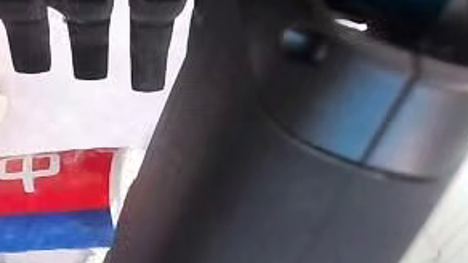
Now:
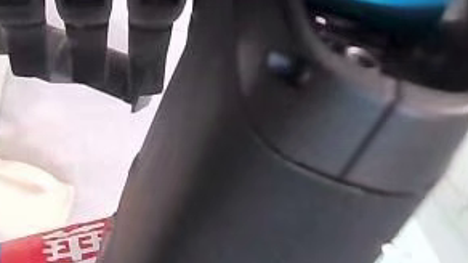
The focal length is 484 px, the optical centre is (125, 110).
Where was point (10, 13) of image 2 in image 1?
on the gripper
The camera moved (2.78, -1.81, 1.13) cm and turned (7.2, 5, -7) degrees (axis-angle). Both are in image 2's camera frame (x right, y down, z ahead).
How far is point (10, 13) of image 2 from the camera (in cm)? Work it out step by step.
Same point in image 1: it moves with the camera, so can't triangulate
Depth ≈ 5.8 cm
